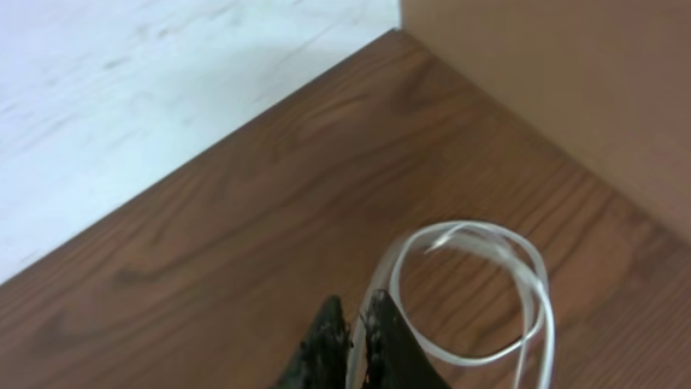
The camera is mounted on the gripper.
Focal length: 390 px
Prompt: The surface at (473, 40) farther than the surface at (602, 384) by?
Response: About 3.9in

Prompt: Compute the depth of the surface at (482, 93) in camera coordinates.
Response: About 15.8in

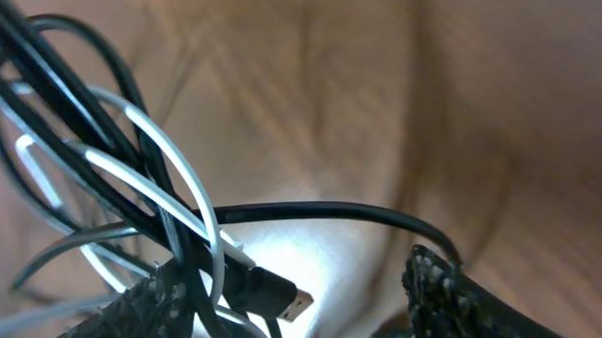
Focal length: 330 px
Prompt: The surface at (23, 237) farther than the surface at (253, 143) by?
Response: About 2.6in

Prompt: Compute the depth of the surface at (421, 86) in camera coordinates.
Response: About 7.5in

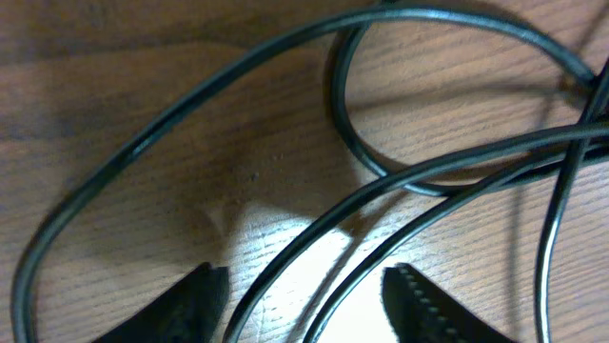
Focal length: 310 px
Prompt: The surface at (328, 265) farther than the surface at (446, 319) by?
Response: About 2.0in

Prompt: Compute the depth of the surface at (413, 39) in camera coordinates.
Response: About 3.7in

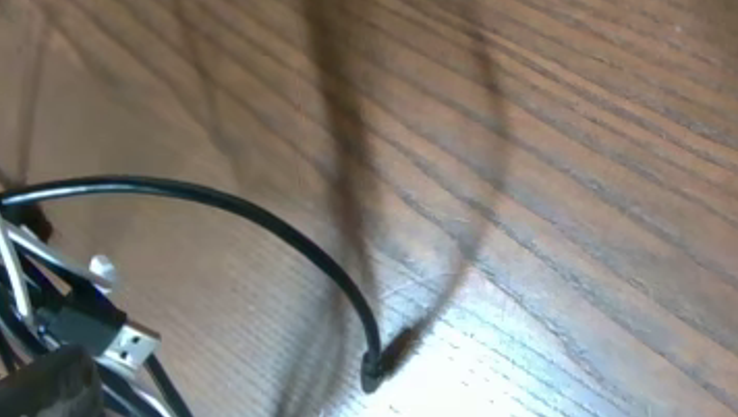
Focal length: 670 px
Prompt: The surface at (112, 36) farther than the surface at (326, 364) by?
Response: About 1.8in

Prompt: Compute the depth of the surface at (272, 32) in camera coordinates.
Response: About 11.1in

